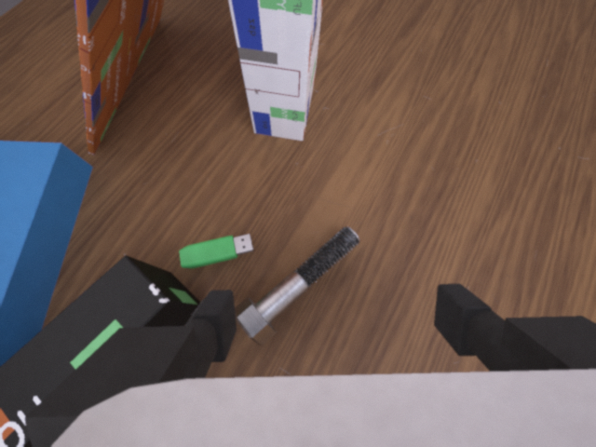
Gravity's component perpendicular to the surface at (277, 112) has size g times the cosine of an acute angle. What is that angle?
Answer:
90°
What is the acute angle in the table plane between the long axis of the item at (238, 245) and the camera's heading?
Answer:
71°
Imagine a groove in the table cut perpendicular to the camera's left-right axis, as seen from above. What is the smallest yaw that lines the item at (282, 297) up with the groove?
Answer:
45°
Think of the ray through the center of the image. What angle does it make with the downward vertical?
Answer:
19°
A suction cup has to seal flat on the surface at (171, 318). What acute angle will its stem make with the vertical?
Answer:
90°
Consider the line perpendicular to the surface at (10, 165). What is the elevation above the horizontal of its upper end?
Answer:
90°
